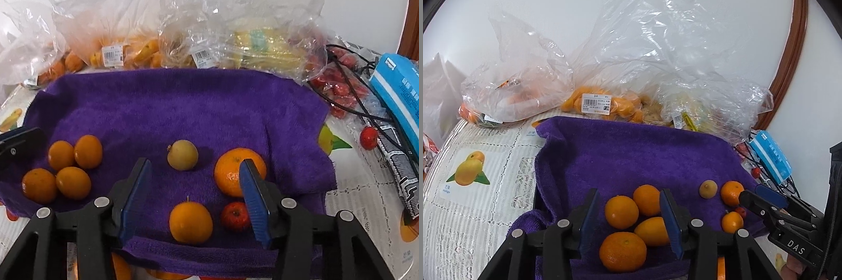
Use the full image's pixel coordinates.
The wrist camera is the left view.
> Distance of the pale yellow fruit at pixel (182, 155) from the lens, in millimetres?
175 mm
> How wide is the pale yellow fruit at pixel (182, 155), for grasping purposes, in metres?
0.028 m
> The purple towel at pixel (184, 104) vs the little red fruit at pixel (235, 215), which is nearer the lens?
The little red fruit
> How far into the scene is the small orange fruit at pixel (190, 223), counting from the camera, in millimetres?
127 mm
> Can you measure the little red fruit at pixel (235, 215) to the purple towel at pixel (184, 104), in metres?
0.153 m
